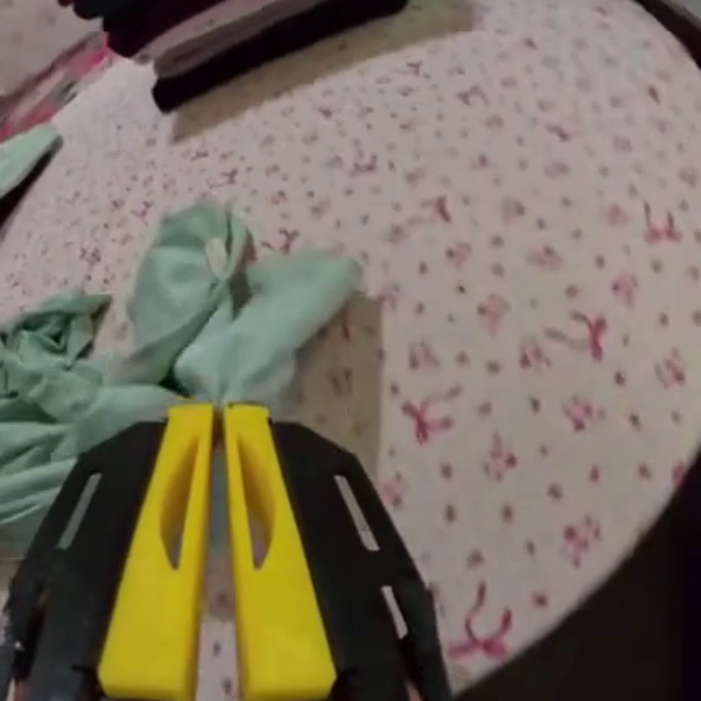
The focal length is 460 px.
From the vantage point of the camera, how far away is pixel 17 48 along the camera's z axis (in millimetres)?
1955

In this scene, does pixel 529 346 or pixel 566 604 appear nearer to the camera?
pixel 566 604

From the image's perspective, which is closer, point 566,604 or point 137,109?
point 566,604

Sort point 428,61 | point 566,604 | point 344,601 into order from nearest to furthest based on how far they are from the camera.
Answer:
point 344,601 < point 566,604 < point 428,61

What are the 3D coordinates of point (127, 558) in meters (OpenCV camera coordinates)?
(-0.036, 0.035, 0.066)

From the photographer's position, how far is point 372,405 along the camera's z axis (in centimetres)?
25.5

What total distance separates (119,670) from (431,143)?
383 millimetres

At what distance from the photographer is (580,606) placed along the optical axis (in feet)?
0.574

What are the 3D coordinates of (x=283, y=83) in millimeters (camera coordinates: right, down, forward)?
(-60, -316, 501)

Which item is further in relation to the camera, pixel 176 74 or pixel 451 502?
pixel 176 74

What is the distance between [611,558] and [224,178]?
0.428 m

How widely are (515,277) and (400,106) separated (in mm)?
219

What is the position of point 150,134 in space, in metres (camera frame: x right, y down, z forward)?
(-0.259, -0.313, 0.572)

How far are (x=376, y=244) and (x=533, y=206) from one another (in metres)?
0.108

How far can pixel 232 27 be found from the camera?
505mm

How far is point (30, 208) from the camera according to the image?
637 mm

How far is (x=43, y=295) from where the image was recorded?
17.94 inches

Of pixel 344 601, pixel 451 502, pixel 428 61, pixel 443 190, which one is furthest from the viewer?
pixel 428 61

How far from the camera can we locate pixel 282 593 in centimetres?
6.8

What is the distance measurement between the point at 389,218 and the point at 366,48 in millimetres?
297

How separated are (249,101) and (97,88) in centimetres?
65.9

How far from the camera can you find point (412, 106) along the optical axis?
39.2 centimetres

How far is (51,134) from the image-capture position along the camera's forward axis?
0.740 meters
